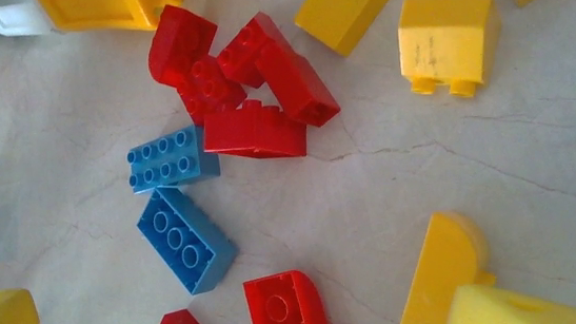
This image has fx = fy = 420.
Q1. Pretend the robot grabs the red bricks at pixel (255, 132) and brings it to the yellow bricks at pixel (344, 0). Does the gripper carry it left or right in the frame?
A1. right

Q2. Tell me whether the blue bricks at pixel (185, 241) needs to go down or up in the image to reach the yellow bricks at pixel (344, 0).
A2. up

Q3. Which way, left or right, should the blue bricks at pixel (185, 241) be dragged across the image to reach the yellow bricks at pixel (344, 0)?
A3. right

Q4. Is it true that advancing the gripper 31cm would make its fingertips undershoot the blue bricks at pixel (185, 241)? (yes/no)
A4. no

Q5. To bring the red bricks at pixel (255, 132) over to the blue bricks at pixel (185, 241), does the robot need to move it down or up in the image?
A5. down

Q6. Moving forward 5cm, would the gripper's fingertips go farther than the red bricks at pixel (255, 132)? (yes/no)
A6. no

